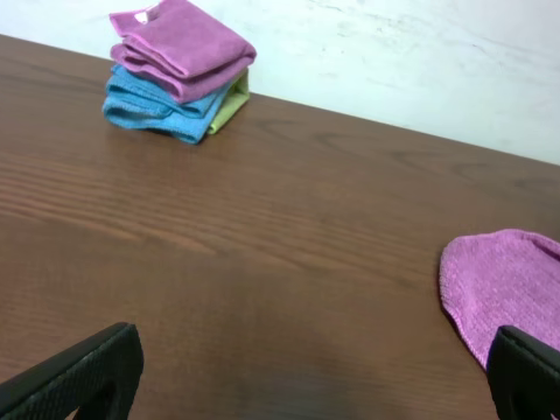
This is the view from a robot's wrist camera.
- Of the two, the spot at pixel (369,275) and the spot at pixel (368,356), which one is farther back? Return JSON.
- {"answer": "spot at pixel (369,275)"}
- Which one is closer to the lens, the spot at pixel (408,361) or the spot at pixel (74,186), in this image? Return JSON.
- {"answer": "spot at pixel (408,361)"}
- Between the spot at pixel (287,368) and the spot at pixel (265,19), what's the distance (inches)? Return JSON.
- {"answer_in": 19.4}
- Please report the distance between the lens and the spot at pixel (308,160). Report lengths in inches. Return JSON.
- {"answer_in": 18.7}
